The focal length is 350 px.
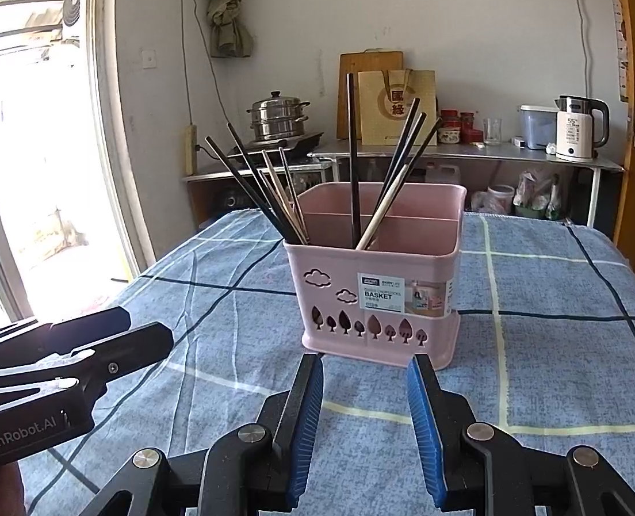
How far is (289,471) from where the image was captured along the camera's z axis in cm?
6.9

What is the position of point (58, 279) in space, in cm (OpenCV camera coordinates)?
(-236.1, 14.9, 257.6)

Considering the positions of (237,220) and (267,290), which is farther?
(237,220)

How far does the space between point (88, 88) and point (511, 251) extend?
1625 millimetres

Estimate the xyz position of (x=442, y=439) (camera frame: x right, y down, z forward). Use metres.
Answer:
(0.029, 0.043, 0.072)

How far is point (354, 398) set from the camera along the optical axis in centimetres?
27.3

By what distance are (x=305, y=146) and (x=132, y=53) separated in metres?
0.906

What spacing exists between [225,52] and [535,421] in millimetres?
1998

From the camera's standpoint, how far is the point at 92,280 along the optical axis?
2355mm

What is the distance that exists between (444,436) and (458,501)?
0.017m

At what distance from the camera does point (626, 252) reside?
39.87 inches

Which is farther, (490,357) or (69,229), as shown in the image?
(69,229)

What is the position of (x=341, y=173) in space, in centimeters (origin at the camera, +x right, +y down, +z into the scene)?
(9.3, -33.8, 139.0)

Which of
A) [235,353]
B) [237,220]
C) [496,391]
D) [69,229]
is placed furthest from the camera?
[69,229]

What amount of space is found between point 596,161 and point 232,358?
4.334 ft

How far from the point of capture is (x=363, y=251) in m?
0.270

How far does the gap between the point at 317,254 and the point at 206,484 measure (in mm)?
237

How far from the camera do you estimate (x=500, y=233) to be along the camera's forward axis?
20.30 inches

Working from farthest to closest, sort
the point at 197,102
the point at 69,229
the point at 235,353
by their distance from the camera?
the point at 69,229 → the point at 197,102 → the point at 235,353

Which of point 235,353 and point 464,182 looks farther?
point 464,182

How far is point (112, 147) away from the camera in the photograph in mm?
1268

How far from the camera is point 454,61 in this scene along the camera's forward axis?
53.66 inches

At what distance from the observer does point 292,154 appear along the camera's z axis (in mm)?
1417
